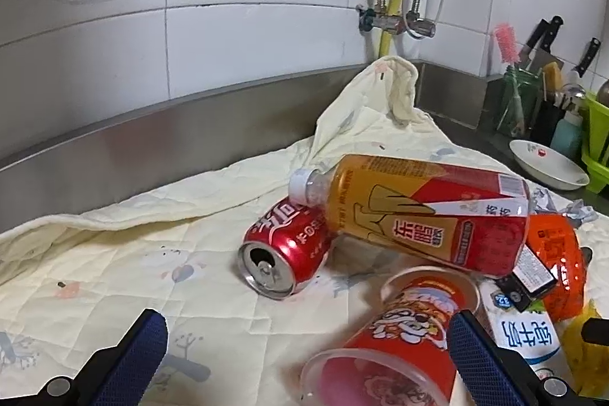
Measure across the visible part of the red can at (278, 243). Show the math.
True size ≈ 6.2 cm
Edge pixels: (257, 220), (312, 278)
Apparent size = √((312 - 257)² + (278 - 220)²) = 80 px
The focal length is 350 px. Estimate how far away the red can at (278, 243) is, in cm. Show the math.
Depth = focal length × true size / apparent size = 350 × 6.2 / 80 = 27.1 cm
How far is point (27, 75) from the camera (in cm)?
22.1
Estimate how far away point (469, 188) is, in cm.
20.4
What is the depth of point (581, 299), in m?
0.263
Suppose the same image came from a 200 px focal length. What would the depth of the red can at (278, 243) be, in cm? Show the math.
Depth = focal length × true size / apparent size = 200 × 6.2 / 80 = 15.5 cm
